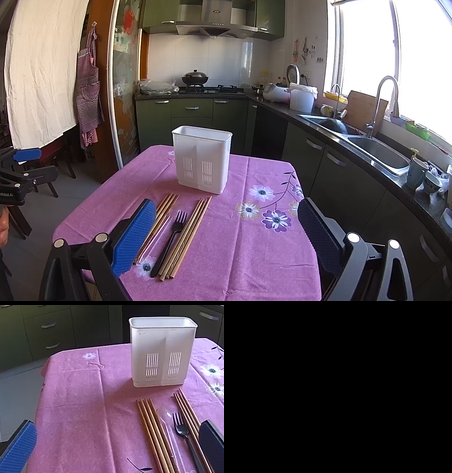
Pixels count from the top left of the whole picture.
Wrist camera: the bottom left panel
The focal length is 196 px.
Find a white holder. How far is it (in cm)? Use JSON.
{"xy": [163, 351], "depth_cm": 41.5}
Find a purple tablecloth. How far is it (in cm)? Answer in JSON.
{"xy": [93, 414], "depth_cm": 40.2}
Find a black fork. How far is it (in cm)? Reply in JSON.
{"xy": [188, 446], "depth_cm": 32.0}
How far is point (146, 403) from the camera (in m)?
0.42
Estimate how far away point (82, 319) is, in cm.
189.1
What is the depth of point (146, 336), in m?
0.39
